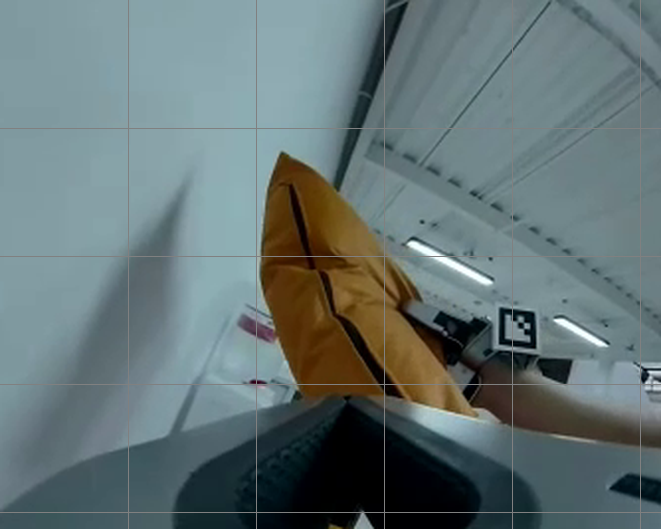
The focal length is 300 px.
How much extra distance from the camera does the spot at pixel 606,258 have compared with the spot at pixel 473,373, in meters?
It's 1.82 meters farther away.
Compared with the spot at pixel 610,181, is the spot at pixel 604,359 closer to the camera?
no
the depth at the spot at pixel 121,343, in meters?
Roughly 0.48 meters.
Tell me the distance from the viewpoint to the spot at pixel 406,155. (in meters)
2.33 meters from the camera.
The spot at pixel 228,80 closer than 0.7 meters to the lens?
yes
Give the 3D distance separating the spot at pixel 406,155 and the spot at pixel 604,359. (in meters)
Roughly 4.86 meters in a straight line.
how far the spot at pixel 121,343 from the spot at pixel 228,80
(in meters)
That's roughly 0.50 meters.
